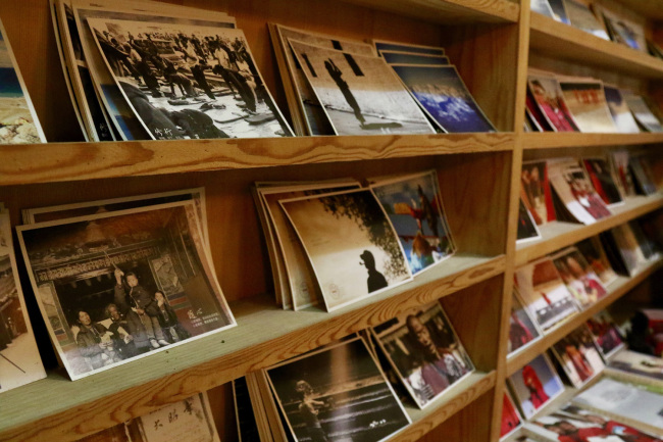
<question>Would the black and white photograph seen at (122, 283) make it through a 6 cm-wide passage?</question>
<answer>No.</answer>
